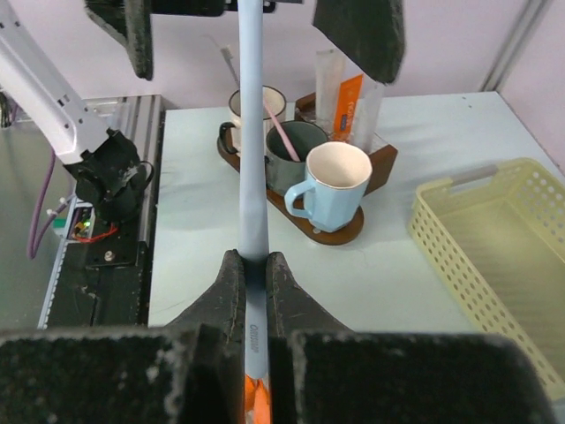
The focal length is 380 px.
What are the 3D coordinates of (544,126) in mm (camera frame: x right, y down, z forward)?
(495, -162, 747)

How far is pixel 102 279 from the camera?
517 mm

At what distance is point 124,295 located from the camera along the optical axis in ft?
1.659

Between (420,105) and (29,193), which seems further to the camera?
(420,105)

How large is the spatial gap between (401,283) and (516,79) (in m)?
0.559

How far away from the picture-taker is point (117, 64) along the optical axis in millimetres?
725

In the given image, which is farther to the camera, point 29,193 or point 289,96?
point 289,96

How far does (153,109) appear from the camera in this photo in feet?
2.473

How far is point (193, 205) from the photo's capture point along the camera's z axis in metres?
0.611

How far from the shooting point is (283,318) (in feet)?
0.266

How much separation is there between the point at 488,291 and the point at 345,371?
0.487 meters

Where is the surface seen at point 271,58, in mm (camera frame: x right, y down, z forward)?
(-23, -307, 761)

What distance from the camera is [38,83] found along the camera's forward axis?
1.326ft

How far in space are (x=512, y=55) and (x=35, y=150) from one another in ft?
3.157

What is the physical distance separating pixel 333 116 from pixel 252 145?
0.550 m

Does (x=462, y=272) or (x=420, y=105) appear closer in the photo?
(x=462, y=272)

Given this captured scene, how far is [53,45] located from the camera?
0.678 metres
